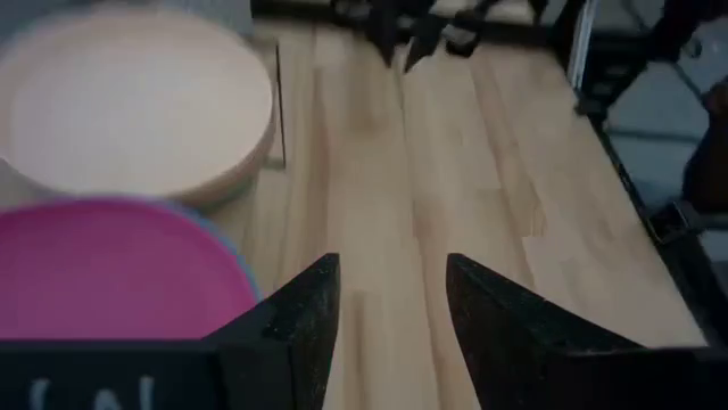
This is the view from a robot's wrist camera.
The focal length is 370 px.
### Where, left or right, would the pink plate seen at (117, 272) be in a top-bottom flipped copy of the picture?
left

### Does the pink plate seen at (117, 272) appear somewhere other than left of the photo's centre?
no

